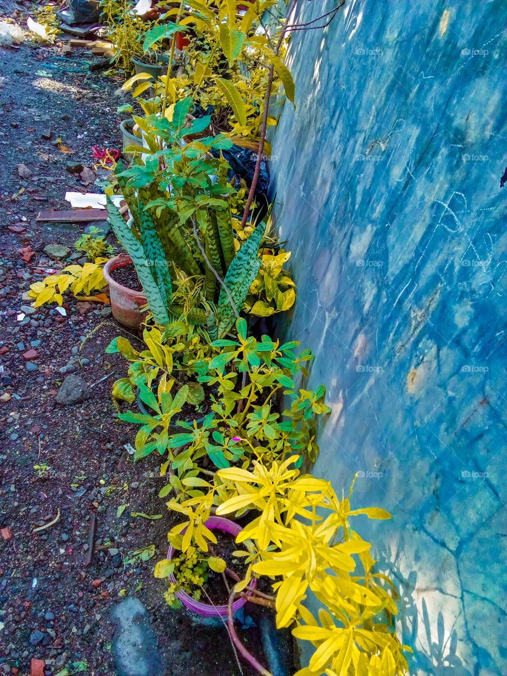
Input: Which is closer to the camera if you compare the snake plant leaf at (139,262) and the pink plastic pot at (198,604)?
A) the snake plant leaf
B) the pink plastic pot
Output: B)
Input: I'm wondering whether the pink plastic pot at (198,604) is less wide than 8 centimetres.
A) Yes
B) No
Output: B)
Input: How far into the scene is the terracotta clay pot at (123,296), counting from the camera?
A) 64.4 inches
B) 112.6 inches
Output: A)
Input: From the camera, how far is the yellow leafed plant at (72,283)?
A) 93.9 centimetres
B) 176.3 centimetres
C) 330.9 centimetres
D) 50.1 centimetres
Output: B)
